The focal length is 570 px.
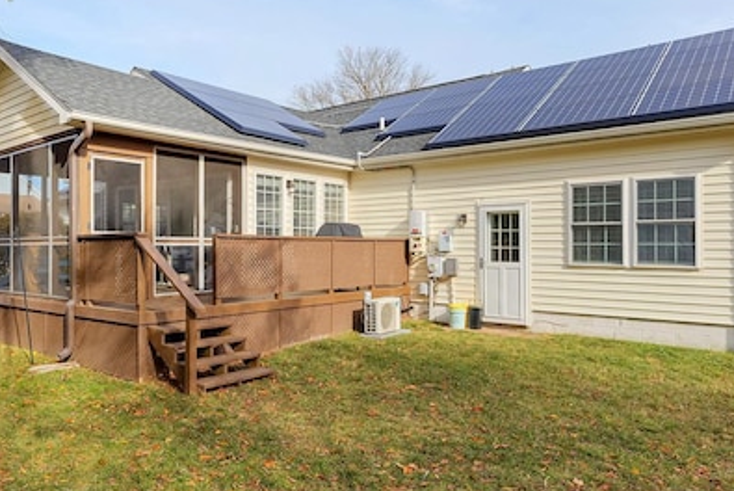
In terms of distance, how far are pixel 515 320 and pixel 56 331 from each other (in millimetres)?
7059

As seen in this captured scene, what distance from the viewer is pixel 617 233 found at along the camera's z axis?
30.0ft

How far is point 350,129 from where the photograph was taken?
13.2m

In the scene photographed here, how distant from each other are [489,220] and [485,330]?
1.85m

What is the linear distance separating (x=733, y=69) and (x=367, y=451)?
7884 millimetres

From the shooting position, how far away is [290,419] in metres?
5.51

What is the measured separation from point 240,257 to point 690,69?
24.7ft

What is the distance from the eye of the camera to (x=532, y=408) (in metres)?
6.05

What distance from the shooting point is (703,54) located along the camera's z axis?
978 cm

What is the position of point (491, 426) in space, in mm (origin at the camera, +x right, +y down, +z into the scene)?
(1071, 1587, 5480)

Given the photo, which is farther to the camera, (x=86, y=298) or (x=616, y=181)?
(x=616, y=181)

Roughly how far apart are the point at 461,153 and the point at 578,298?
2.97 meters

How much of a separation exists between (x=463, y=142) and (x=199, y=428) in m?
6.75

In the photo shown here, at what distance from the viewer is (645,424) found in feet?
18.7

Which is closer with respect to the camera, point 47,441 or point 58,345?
point 47,441

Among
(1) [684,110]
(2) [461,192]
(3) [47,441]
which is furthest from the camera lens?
(2) [461,192]

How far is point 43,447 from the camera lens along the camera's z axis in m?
4.60

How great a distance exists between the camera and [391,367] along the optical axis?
745 centimetres

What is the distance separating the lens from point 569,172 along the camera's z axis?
9.51 metres

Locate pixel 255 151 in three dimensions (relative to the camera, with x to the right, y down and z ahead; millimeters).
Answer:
(-1840, -1548, 9138)

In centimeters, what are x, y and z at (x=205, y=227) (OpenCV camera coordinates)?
(-262, -29, 900)

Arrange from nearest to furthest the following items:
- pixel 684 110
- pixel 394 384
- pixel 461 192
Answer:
1. pixel 394 384
2. pixel 684 110
3. pixel 461 192

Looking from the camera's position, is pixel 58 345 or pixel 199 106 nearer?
pixel 58 345
